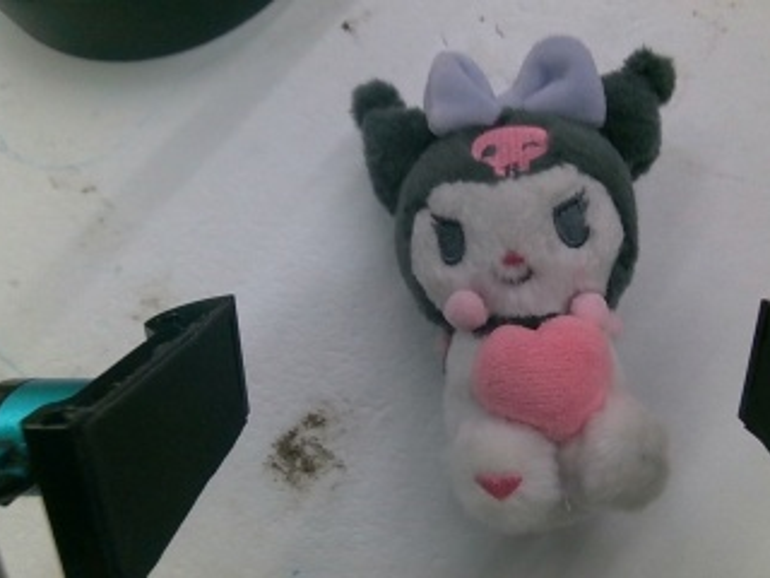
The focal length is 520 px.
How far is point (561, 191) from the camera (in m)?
0.117
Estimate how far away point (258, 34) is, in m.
0.205
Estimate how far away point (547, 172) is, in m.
0.118
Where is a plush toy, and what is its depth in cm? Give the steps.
Position in the image: (506, 172)
Opposite edges: (512, 88), (614, 507)
Size in pixels = sqrt((614 - 512)^2 + (507 - 88)^2) = 431 px
Physical size ≈ 10.4 cm
Distance = focal length * physical size / size in pixels = 520 * 10.4 / 431 = 12.5 cm
